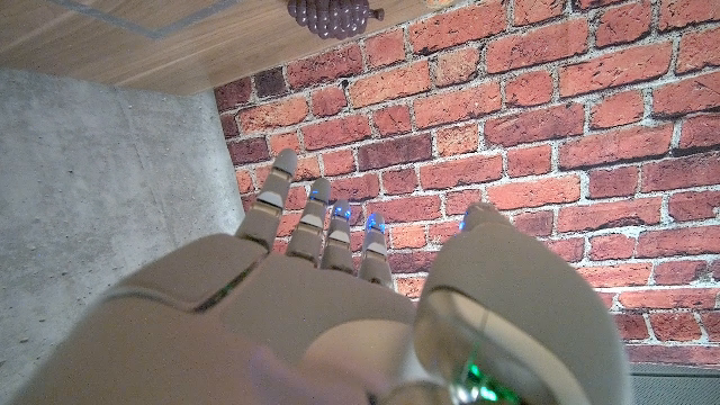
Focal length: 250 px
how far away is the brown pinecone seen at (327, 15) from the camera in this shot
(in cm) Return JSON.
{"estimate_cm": 35.6}

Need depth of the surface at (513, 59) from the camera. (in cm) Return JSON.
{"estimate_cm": 50.4}

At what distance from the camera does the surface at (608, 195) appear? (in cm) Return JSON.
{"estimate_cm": 53.2}

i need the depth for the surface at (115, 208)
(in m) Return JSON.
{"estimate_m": 0.497}

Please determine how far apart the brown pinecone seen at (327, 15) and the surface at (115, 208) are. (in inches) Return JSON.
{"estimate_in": 20.9}

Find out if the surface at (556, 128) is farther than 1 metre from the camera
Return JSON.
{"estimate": false}

